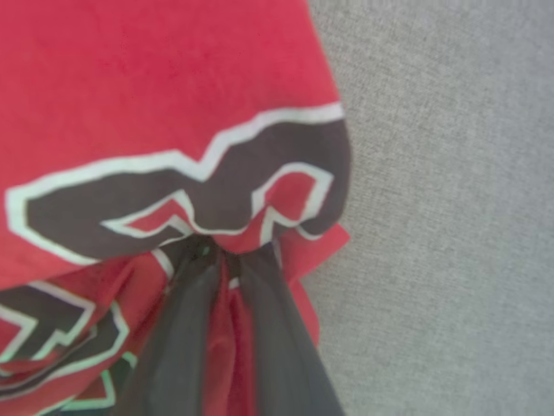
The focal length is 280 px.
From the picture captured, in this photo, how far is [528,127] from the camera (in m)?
0.133

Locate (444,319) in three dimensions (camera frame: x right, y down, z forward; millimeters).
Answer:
(75, 50, 136)

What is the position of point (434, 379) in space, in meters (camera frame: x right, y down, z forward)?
(0.074, 0.081, 0.141)

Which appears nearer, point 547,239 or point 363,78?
point 363,78

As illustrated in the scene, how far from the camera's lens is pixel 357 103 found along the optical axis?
0.114 meters

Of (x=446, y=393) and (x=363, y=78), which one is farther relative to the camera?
(x=446, y=393)

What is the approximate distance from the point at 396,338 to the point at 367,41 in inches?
4.97

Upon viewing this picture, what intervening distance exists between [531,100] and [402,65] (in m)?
0.064

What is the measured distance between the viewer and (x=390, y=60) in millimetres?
115

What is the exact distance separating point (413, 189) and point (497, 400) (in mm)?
122

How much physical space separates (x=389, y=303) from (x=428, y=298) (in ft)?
0.061

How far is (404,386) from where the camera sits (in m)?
0.139

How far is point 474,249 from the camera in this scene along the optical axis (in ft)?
0.440

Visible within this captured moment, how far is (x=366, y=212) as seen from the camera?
121 millimetres

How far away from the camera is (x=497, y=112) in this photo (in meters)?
0.128

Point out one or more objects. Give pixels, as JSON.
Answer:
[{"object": "crumpled red jersey garment", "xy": [104, 86]}]

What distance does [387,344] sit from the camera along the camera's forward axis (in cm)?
13.3
